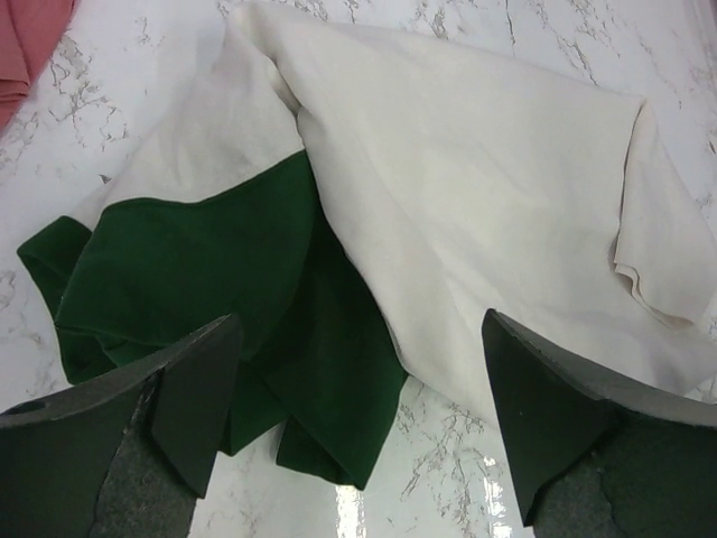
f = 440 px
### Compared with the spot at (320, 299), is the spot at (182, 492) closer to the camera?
Yep

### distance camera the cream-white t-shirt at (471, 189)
327 millimeters

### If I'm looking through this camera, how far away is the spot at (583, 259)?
351 millimeters

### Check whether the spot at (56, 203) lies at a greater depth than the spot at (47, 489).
Yep

